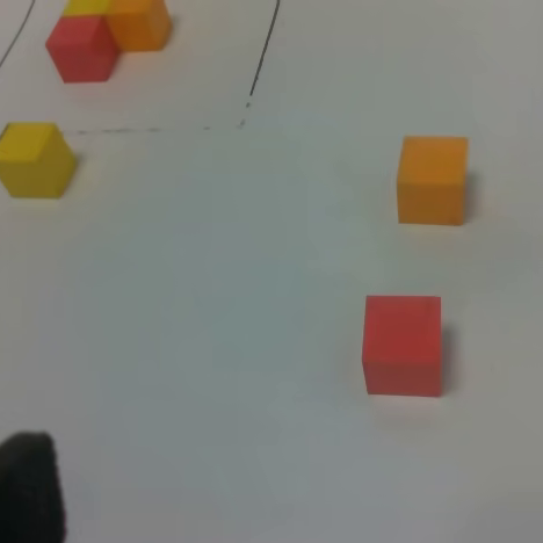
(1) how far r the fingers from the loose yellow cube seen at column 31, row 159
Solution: 436 mm.
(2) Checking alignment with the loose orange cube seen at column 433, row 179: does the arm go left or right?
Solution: Right.
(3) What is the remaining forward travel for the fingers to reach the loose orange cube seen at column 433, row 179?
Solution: 317 mm.
